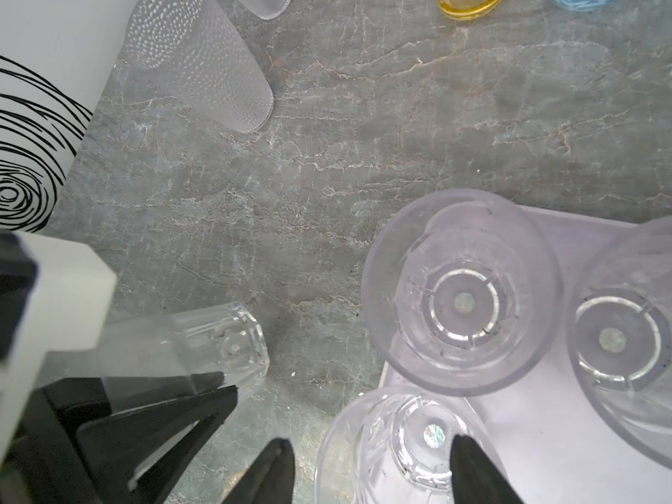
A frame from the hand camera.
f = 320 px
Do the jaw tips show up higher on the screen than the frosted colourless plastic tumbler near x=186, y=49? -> no
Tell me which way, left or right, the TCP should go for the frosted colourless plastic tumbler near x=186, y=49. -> left
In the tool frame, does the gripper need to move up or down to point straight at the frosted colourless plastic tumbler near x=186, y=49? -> up
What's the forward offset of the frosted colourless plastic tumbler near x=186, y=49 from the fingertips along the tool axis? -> 20.3 cm
